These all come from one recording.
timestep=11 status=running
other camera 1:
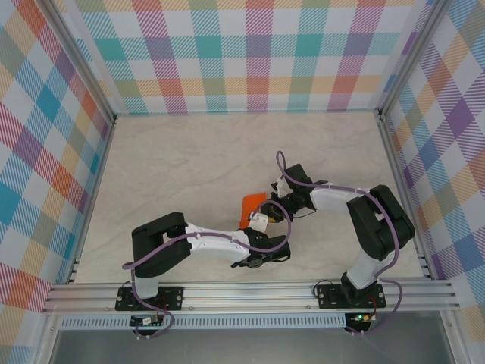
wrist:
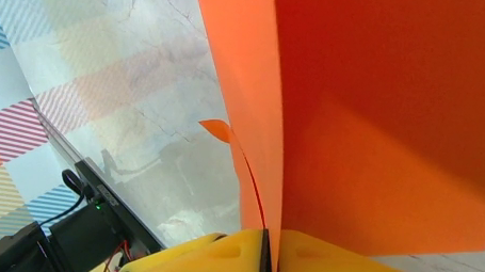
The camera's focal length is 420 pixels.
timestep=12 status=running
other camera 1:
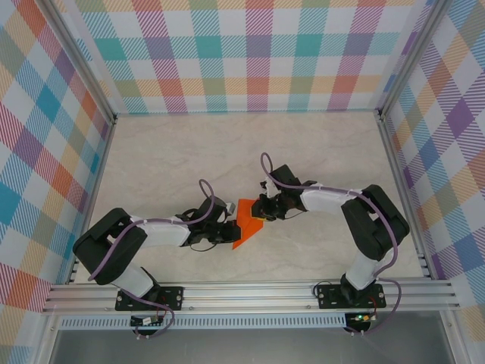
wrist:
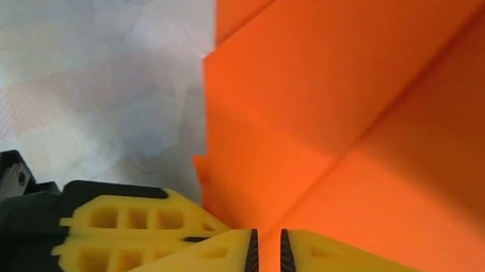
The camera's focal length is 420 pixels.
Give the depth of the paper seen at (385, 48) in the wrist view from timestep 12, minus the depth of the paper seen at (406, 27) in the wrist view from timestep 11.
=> 2.3 cm
